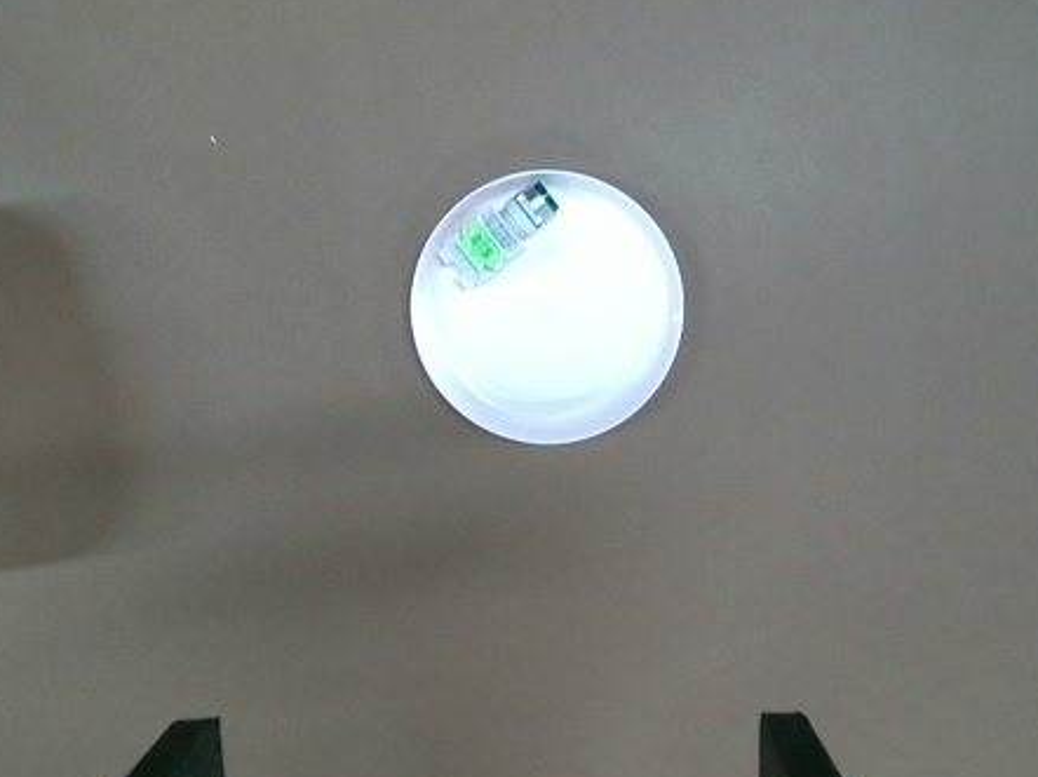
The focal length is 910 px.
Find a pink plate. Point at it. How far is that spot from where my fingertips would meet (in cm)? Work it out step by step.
Where the fingertips would meet: pixel (492, 733), depth ≈ 16.4 cm
Pink plate: pixel (571, 341), depth ≈ 63.2 cm
Ahead = object depth − fingertip depth = 63.2 − 16.4 = 46.8 cm
Right of the fingertips ≈ 2.4 cm
Down from the fingertips ≈ -10.2 cm
Total distance = √(ahead² + right² + down²) = √(46.8² + 2.4² + (-10.2)²) = 48.0 cm
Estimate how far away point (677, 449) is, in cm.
64.5
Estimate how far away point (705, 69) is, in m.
0.61
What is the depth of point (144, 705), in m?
0.68
